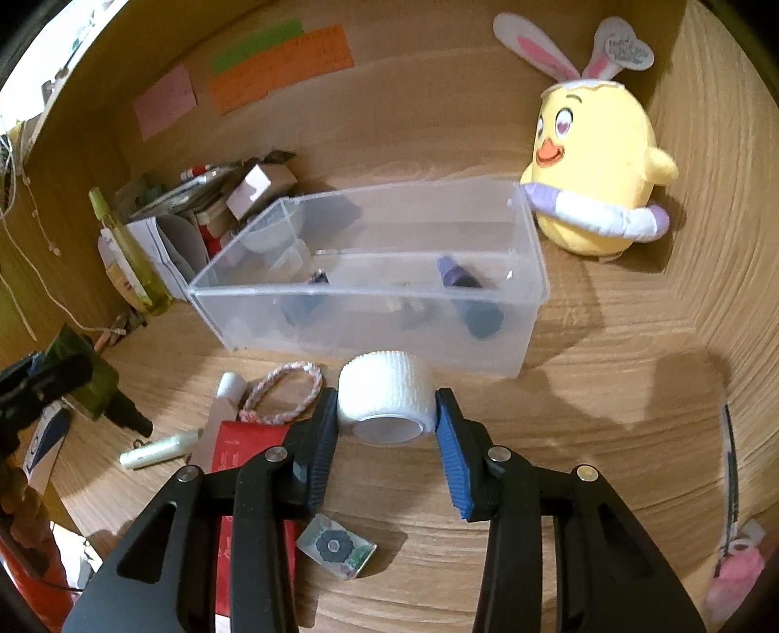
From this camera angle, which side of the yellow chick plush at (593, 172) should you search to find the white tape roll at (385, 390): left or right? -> left
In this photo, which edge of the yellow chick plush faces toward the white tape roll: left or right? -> left
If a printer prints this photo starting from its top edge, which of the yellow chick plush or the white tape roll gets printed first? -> the yellow chick plush
